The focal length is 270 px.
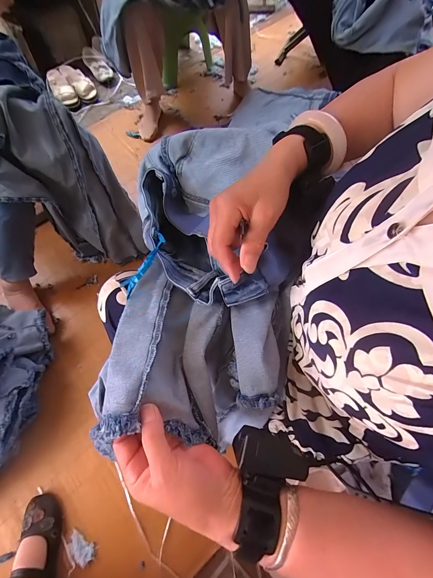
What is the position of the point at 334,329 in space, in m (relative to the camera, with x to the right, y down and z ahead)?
(0.098, 0.033, 0.224)

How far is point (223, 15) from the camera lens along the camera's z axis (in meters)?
0.907

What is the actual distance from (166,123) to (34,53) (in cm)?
75.7

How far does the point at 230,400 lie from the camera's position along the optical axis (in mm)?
369

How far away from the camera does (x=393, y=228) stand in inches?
7.69

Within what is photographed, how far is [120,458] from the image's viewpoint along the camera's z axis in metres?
0.257

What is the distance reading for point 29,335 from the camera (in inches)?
29.02

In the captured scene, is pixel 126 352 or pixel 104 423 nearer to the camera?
pixel 104 423

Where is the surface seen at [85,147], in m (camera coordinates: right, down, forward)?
(-0.293, -0.317, 0.607)

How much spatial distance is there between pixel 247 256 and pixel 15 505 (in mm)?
885

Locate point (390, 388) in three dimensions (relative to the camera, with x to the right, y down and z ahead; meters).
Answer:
(0.118, 0.067, 0.183)

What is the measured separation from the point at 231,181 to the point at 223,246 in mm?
185

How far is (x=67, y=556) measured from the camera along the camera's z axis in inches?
24.76

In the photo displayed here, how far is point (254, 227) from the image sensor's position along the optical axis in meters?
0.277

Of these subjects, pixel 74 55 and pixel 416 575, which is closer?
pixel 416 575

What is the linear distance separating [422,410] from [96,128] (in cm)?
145.6

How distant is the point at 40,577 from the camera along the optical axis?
24.00 inches

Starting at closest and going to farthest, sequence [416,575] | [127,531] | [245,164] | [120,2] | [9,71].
[416,575] < [245,164] < [9,71] < [127,531] < [120,2]

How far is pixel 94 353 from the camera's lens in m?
0.828

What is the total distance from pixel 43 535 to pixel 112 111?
151.5cm

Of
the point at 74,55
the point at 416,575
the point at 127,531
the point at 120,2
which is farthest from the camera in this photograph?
the point at 74,55

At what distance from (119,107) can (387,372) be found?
5.027 ft

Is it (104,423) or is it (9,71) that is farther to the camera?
(9,71)
